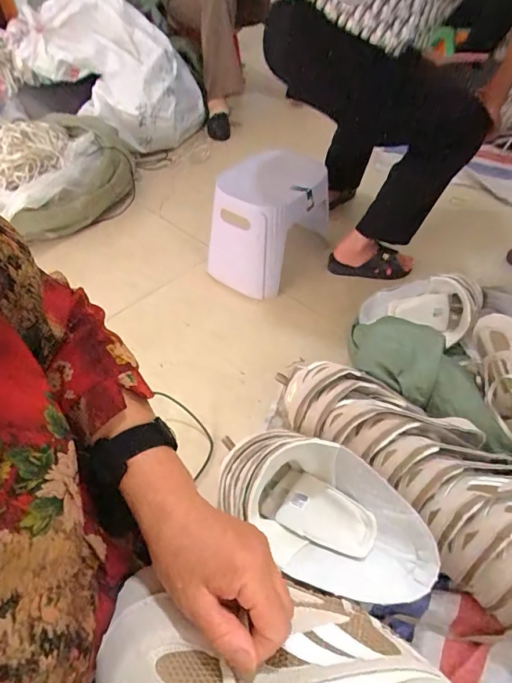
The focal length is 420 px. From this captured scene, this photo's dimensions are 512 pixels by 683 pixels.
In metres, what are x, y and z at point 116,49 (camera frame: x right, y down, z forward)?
(-0.444, -0.927, 1.329)

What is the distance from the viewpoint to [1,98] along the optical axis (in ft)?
5.116

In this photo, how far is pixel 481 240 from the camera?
1.260m

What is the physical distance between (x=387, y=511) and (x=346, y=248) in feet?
2.248

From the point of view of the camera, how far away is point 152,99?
135.2cm

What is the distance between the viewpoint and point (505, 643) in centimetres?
58.4

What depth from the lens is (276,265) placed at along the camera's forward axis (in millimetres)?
1025

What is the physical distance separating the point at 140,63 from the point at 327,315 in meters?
1.028

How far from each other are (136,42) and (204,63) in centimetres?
30.1

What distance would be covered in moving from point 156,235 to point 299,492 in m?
0.819

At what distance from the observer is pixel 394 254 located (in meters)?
1.073

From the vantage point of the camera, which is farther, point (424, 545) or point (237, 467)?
point (237, 467)

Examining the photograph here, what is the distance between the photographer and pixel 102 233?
1.215 meters

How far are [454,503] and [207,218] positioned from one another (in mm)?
939

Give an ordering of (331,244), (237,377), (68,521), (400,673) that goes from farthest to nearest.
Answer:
1. (331,244)
2. (237,377)
3. (400,673)
4. (68,521)

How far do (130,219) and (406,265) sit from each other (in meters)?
0.808

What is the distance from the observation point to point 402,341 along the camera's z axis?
2.513 feet

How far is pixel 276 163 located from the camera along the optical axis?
1027 mm

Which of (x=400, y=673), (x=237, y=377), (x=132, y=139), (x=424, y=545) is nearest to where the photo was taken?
(x=400, y=673)

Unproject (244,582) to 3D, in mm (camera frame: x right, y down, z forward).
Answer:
(-8, 154, 267)

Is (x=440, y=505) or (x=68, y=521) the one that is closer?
(x=68, y=521)

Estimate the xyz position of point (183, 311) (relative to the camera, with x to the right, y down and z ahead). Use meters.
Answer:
(-0.177, -0.073, 1.017)
